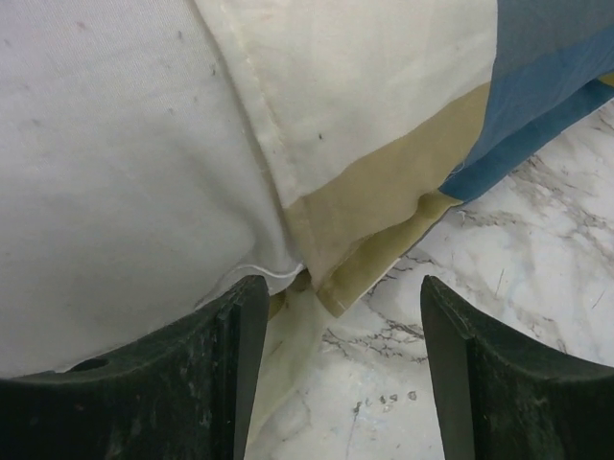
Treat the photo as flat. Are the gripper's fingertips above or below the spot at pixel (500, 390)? above
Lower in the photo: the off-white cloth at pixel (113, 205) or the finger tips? the finger tips
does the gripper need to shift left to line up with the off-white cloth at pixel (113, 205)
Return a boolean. true
